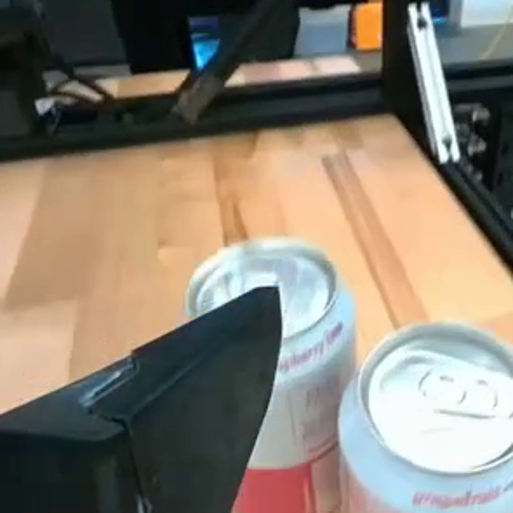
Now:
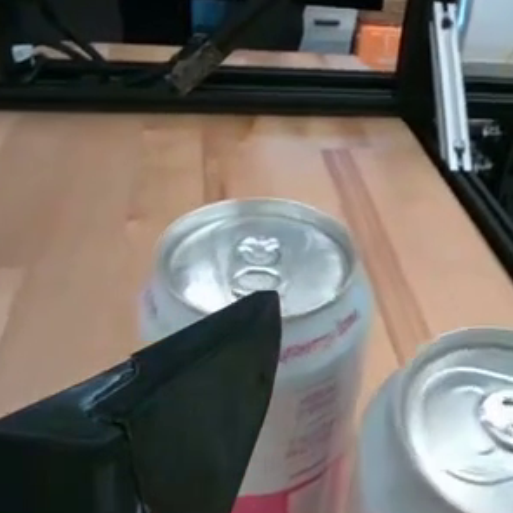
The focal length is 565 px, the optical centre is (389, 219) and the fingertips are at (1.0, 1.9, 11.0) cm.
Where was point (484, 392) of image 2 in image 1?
[426, 371]
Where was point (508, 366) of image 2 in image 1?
[449, 351]
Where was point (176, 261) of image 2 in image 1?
[202, 298]
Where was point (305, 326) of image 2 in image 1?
[300, 340]
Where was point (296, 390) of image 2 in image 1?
[299, 388]
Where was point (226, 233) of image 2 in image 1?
[237, 271]
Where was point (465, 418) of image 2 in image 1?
[412, 393]
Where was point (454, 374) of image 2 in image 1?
[407, 359]
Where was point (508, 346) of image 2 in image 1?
[450, 336]
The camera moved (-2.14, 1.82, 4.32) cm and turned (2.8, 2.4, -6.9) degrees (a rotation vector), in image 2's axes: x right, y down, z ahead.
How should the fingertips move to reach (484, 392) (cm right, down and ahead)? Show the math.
Same point in image 1: (426, 371)
Lens distortion: small
With the camera's turn undone = (426, 371) rotated by (-2.8, -2.4, 6.9) degrees = (382, 403)
Disparity in x = 382 − 484 = -102 px
Pixels from centre = 382 − 389 = -7 px
Depth = (focal length × move right − pixels from centre × move ahead) / disparity = (565 × (-2.14) − (-7) × 4.32) / (-102) = (-1209.1 − (-30.24)) / (-102) = -1178.86 / (-102) = 11.6 cm
Right of the camera = (x − centre x) × depth / focal length = (484 − 389) × 11.6 / 565 = 2.0 cm
Down from the camera = (y − centre y) × depth / focal length = (392 − 219) × 11.6 / 565 = 3.6 cm
From the fingertips = (right, down, depth) − fingertips = (2.0, 3.6, 11.6) − (1.0, 1.9, 11.0) = (1.0, 1.7, 0.6) cm
Between the fingers? maybe
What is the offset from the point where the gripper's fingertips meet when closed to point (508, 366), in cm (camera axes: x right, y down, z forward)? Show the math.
Same point in image 1: (449, 351)
Lens distortion: small
With the camera's turn undone = (449, 351) rotated by (-2.8, -2.4, 6.9) degrees = (408, 385)
Disparity in x = 408 − 508 = -100 px
Pixels from centre = 408 − 389 = 19 px
Depth = (focal length × move right − pixels from centre × move ahead) / disparity = (565 × (-2.14) − 19 × 4.32) / (-100) = (-1209.1 − 82.08) / (-100) = -1291.18 / (-100) = 12.9 cm
Right of the camera = (x − centre x) × depth / focal length = (508 − 389) × 12.9 / 565 = 2.7 cm
Down from the camera = (y − centre y) × depth / focal length = (366 − 219) × 12.9 / 565 = 3.4 cm
From the fingertips = (right, down, depth) − fingertips = (2.7, 3.4, 12.9) − (1.0, 1.9, 11.0) = (1.7, 1.5, 1.9) cm
Between the fingers? no
